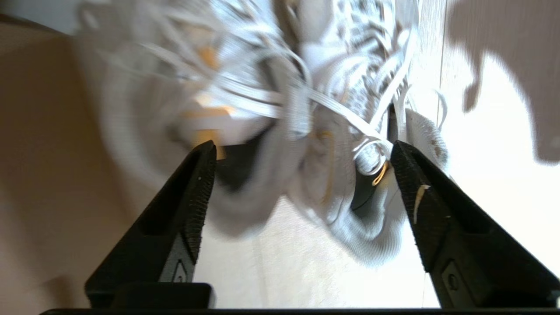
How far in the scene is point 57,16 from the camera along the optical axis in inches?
8.35

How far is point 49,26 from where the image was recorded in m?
0.213

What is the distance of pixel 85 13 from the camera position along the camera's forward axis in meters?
0.212

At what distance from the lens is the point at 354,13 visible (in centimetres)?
23.6

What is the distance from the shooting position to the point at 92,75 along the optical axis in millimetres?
228

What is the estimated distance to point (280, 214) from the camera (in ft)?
1.012

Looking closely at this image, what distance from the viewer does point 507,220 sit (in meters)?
0.345

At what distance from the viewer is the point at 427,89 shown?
27.4cm
